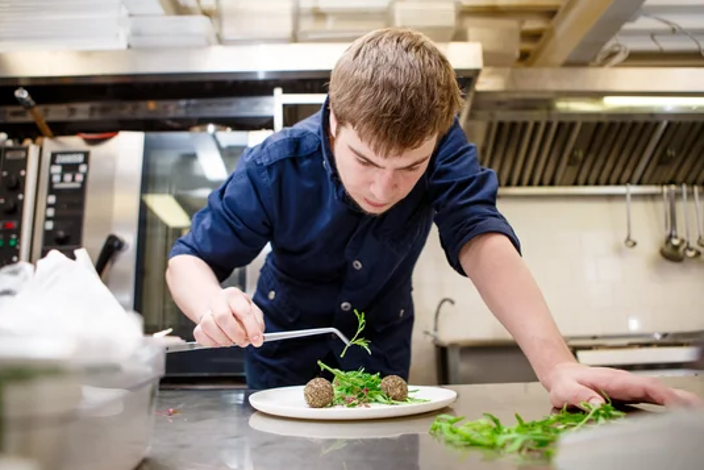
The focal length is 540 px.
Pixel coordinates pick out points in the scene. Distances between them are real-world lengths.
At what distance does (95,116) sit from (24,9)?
0.53 meters

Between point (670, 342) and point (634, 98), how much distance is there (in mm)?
1094

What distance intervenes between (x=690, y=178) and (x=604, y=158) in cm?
55

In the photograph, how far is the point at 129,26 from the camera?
2.09 meters

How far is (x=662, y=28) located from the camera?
2622mm

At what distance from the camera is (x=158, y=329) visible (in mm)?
2011

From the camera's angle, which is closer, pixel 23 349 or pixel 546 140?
pixel 23 349

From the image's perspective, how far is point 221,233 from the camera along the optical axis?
45.6 inches

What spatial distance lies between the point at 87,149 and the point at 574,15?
2.05 metres

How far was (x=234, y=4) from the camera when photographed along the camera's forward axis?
7.11 ft

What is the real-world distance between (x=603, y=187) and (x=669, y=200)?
37cm

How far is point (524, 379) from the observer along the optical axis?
7.92ft

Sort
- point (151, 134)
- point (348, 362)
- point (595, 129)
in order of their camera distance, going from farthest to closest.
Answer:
point (595, 129) → point (151, 134) → point (348, 362)

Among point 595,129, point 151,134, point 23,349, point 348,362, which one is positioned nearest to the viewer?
point 23,349

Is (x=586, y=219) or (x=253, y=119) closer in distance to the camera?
(x=253, y=119)

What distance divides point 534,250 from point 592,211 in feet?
1.30

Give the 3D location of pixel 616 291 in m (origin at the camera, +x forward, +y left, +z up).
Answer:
(2.91, -1.42, -0.30)

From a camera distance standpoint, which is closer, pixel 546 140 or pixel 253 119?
pixel 253 119

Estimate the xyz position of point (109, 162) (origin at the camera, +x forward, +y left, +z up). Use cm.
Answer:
(209, 94, 28)

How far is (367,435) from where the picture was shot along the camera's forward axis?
67 centimetres

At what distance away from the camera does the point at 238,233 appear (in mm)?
1179

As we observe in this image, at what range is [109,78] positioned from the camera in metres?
2.14

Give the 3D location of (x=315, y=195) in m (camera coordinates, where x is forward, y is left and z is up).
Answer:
(1.18, 0.08, 0.09)
